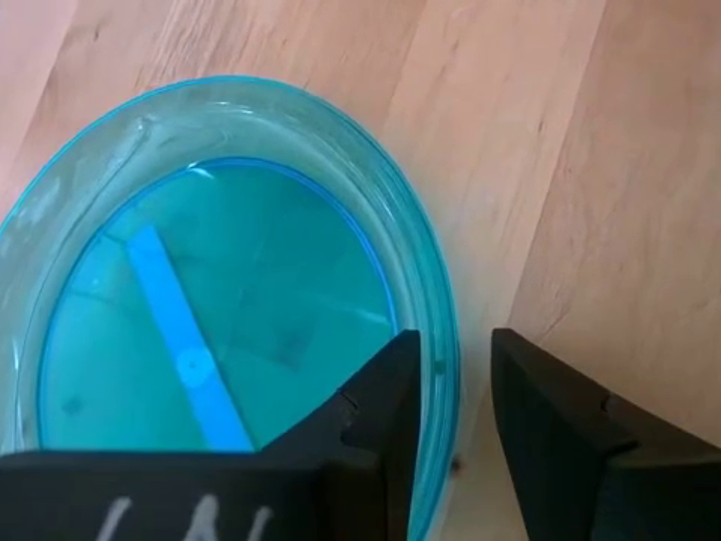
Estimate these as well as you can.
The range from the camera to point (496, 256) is 115 mm.
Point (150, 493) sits 36 mm from the camera.
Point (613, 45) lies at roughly 114 mm from the camera.
